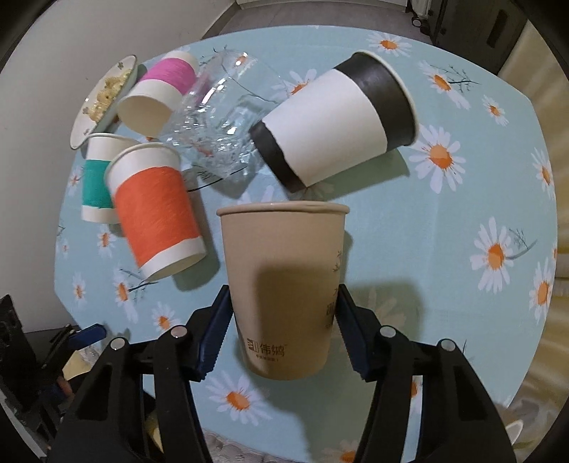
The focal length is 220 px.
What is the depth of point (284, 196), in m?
0.17
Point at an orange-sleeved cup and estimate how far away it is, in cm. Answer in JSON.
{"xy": [143, 179], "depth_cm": 13.0}
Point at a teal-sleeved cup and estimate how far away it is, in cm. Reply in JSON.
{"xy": [97, 208], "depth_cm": 16.6}
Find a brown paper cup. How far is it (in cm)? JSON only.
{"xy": [283, 249], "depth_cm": 8.9}
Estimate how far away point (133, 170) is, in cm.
12.7
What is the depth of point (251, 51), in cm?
19.6
